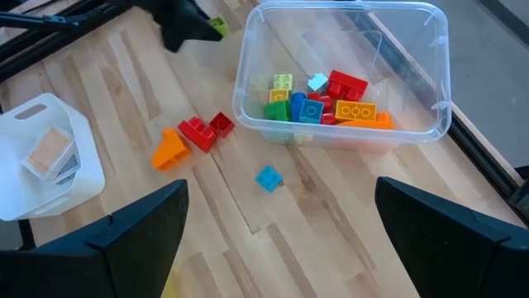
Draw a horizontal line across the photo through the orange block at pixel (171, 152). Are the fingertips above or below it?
In the photo, the fingertips are below the orange block at pixel (171, 152).
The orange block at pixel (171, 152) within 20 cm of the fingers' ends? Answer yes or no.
no
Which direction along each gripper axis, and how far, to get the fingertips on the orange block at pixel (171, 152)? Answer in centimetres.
It's 16.9 cm left, 11.3 cm down and 33.7 cm forward in the gripper's frame.
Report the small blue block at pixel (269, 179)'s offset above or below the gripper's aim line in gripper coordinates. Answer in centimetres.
Go 14.4 cm down.
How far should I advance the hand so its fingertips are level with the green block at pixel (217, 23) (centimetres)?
Approximately 40.0 cm.
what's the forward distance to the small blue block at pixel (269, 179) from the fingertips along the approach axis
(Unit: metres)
0.298 m or so.
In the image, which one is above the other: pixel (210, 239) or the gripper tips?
The gripper tips appear above pixel (210, 239) in the image.
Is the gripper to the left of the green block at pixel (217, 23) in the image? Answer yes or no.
no
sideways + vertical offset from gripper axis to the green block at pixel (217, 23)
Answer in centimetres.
Aligning the claw with the green block at pixel (217, 23) in the end effector's frame takes 8.7 cm left and 9.4 cm up.
